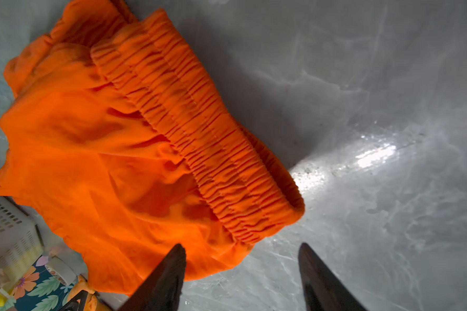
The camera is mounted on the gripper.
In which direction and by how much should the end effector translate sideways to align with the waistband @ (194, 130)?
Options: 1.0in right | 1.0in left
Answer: 1.0in left
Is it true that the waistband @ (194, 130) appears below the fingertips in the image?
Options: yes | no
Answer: no
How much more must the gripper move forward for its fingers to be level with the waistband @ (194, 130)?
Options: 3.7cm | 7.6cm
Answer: 3.7cm
